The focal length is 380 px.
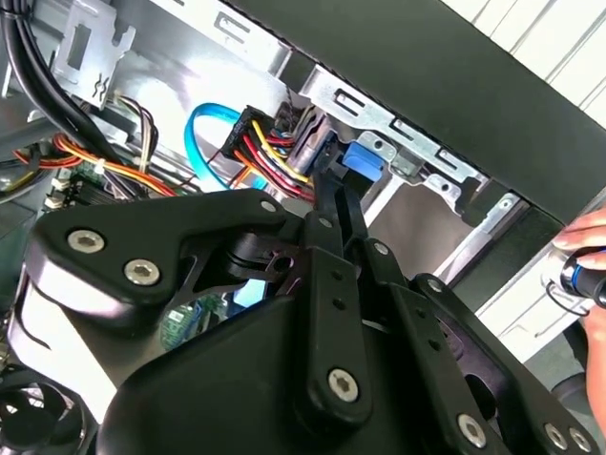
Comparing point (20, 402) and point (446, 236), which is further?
point (20, 402)

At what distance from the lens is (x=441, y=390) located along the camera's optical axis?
0.07 metres

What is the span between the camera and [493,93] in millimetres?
131

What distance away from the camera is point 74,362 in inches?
2.76

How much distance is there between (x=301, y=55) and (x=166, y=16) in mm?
196

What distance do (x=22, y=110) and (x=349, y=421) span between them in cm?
26.2

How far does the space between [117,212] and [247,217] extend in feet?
0.12

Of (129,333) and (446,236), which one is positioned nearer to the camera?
(129,333)

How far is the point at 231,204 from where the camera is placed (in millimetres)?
106

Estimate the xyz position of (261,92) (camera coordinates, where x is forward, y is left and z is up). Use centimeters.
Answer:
(29.4, 3.3, 10.6)

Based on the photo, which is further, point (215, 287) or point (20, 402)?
point (20, 402)

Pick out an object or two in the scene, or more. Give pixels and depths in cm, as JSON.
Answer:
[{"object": "blue handle", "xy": [362, 167], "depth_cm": 15.6}]

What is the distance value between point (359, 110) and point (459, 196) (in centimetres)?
6.2

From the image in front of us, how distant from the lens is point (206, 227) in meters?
0.09

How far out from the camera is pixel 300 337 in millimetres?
76

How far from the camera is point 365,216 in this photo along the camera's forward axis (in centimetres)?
17.5

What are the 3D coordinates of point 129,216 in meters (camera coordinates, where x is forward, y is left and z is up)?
(0.083, 0.038, 0.003)

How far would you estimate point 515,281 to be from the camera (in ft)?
1.26
